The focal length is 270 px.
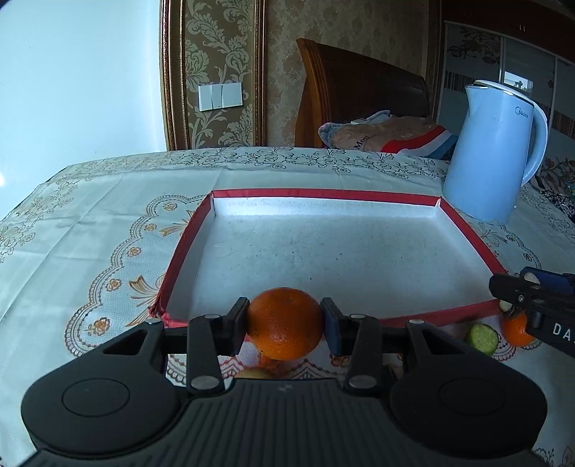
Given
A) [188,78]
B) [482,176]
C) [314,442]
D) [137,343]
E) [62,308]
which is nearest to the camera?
[314,442]

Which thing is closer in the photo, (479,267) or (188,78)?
(479,267)

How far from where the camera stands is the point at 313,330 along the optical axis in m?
0.126

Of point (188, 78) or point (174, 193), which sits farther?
point (188, 78)

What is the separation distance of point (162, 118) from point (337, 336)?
0.858m

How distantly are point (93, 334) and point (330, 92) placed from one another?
4.135 ft

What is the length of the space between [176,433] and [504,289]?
0.221m

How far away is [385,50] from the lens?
4.871 ft

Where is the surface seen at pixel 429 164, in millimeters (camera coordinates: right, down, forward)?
(355, -182, 573)

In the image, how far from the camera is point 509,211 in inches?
14.04

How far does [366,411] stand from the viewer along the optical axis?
0.160 feet

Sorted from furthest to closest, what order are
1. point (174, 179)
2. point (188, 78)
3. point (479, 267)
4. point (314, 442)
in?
1. point (188, 78)
2. point (174, 179)
3. point (479, 267)
4. point (314, 442)

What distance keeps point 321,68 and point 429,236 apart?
1.053 metres

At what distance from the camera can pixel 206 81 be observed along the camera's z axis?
0.765 meters

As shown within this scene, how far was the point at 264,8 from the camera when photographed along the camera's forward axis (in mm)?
754

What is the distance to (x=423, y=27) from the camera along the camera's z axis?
1.754 meters

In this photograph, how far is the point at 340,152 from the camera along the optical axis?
1.907 feet

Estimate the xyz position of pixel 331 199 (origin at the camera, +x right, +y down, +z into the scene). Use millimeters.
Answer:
(59, -50, 334)

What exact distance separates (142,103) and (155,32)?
0.237 meters

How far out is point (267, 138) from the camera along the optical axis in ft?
3.723

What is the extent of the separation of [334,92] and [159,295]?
1.243 m

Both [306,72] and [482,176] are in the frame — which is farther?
[306,72]

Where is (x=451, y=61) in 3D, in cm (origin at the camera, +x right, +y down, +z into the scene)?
(217.9, -231.1, 243.3)
